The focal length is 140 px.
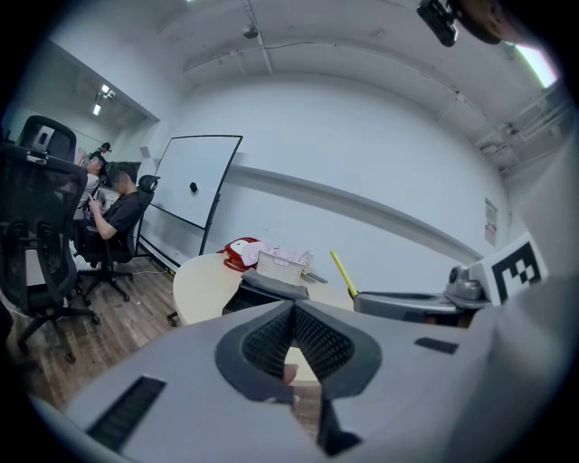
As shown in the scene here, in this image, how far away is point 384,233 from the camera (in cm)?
105.7

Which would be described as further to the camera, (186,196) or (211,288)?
(186,196)

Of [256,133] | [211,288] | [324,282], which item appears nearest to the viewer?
[211,288]

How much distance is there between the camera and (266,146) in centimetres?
116.0

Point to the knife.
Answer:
[342, 271]

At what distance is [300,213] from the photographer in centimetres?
119.1

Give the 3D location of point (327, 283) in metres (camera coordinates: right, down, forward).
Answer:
(0.276, 0.394, 0.966)

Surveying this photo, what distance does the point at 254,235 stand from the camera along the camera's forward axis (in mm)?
1258

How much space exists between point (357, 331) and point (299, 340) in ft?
0.20

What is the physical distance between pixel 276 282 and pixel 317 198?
2.889ft

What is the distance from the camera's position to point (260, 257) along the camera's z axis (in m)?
0.68

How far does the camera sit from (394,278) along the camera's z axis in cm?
101.9

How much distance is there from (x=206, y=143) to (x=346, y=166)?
135.8 cm

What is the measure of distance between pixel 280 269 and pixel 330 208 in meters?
0.73

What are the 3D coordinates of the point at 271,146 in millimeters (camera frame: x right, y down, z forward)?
(-171, -797, 1150)

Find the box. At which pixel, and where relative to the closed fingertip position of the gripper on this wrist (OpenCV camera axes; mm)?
(249, 297), offset (-139, 159, 294)

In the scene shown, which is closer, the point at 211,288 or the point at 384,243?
the point at 211,288

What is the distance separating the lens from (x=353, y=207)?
111.3 centimetres

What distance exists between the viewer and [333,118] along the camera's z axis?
1070mm
